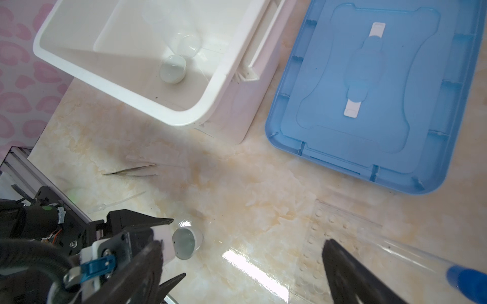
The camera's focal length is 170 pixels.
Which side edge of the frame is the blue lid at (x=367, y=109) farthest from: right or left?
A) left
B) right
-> A)
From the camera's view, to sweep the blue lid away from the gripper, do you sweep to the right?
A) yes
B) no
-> A)
